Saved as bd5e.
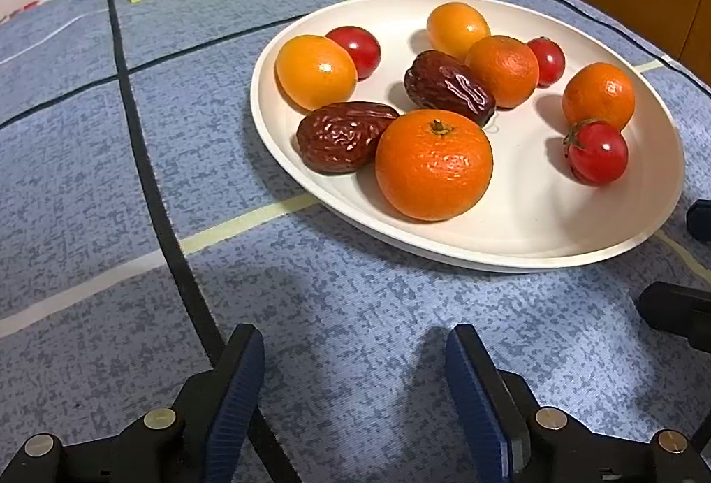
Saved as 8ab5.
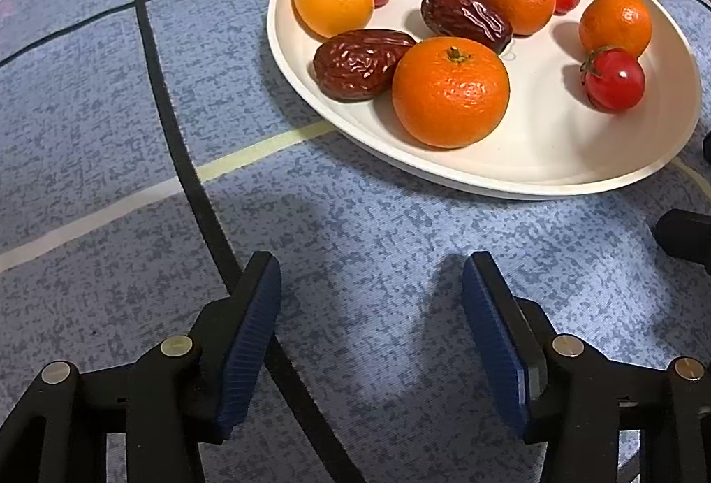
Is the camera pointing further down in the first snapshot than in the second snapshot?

no

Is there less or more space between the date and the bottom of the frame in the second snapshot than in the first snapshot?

more

